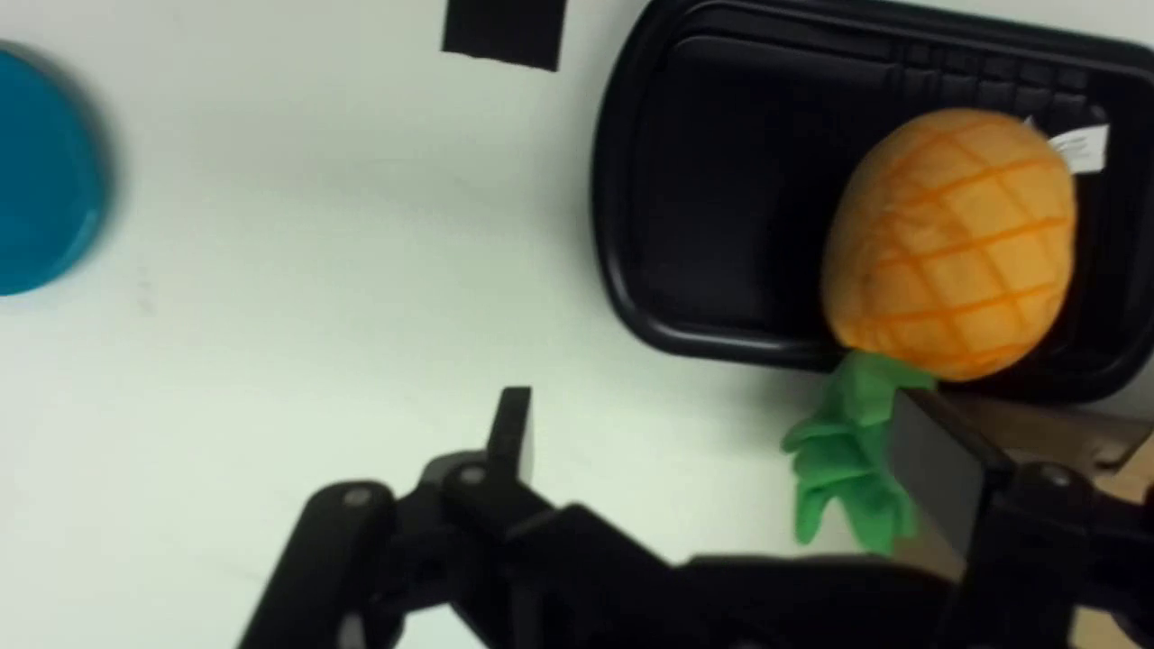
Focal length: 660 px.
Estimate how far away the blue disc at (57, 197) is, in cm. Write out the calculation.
Real size ≈ 8.6 cm
Endpoints: (57, 68), (57, 278)
Apparent size = 278 - 68 = 210 px
Distance = focal length × real size / apparent size = 660 × 8.6 / 210 = 27.0 cm
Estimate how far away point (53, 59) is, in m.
0.27
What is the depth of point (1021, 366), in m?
0.28
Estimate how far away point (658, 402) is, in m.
0.30
